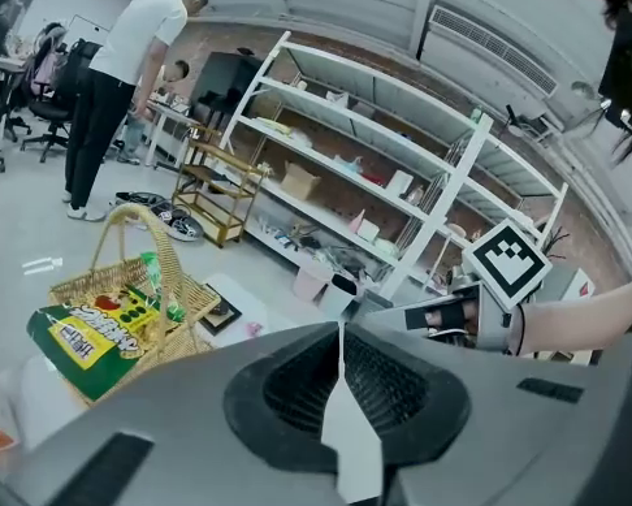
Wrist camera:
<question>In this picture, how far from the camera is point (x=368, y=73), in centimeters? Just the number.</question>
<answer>113.2</answer>
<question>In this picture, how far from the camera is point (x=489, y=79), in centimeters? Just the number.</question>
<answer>96.9</answer>
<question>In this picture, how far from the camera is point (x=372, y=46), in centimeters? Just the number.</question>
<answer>142.3</answer>
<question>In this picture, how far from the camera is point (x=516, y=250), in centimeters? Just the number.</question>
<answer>12.0</answer>
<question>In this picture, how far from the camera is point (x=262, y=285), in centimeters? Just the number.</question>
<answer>143.1</answer>
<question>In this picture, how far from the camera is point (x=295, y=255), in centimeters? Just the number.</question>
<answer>168.0</answer>
